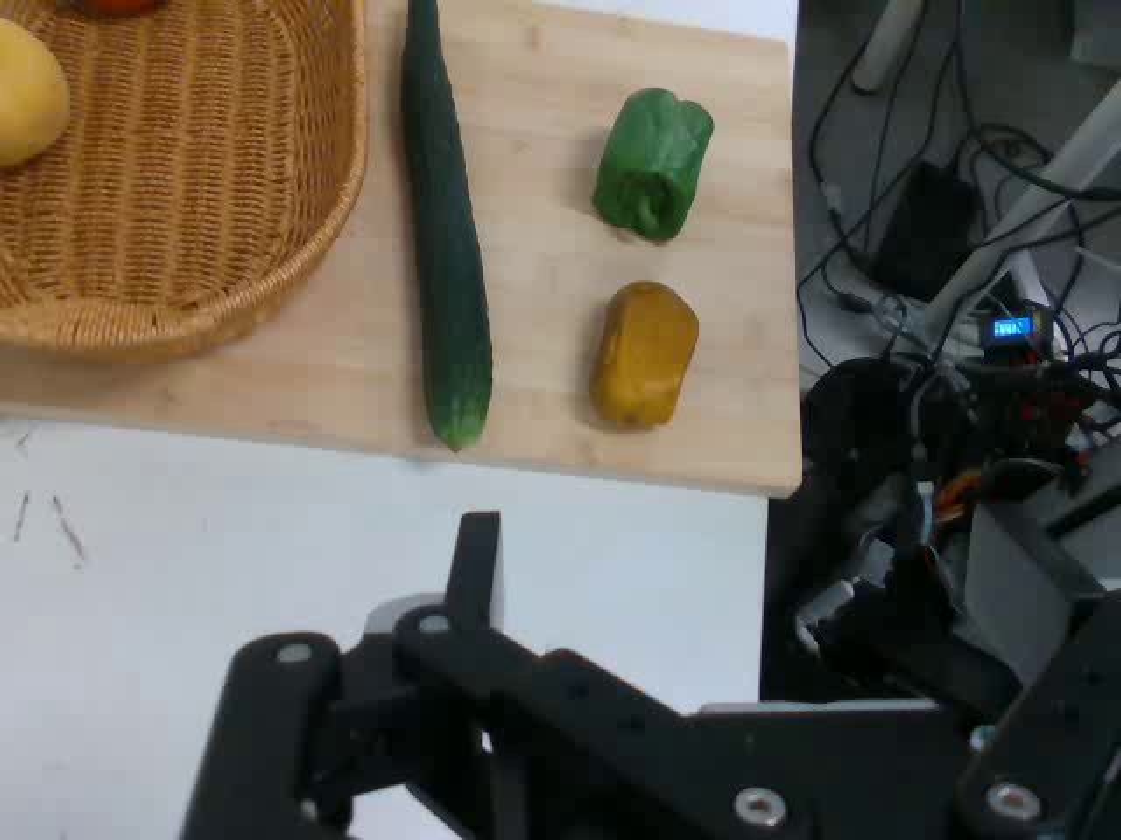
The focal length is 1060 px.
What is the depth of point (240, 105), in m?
0.68
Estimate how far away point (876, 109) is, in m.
1.76
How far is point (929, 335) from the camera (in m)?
1.46
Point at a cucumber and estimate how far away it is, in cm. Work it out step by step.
Pixel: (447, 226)
Opposite edges: (411, 227), (474, 222)
Size in pixels = sqrt((474 - 411)^2 + (227 - 222)^2) = 63 px
Physical size ≈ 3.9 cm
Depth = focal length * physical size / size in pixels = 1060 * 3.9 / 63 = 65.6 cm
